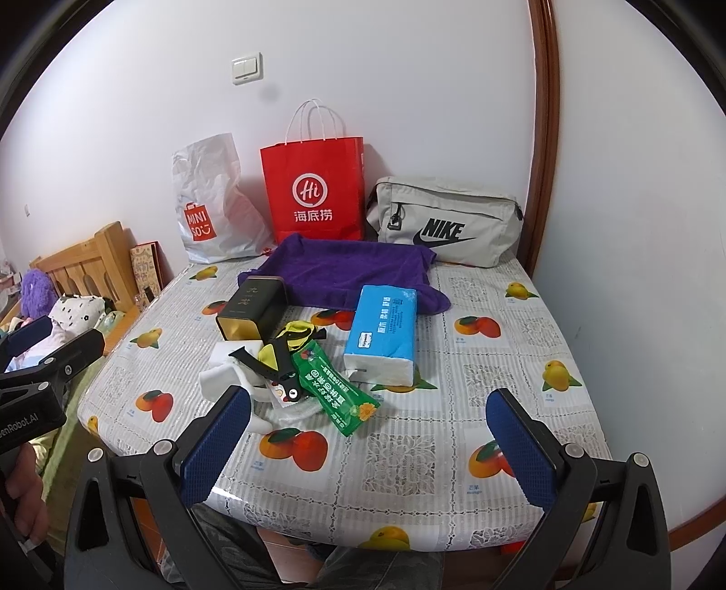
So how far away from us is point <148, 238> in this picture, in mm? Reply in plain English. Point <148, 238> sits 799 millimetres from the camera.
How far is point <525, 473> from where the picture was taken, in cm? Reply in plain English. Point <525, 473> lies at roughly 6.9 centimetres from the camera.
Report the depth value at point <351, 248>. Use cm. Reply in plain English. Seen from the camera, point <351, 248> lies at a depth of 64.6 centimetres.
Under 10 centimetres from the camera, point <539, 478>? yes
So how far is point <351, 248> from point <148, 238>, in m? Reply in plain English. Going straight from point <351, 248> to point <148, 238> covers 0.828 metres.
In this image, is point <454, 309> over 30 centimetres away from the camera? yes
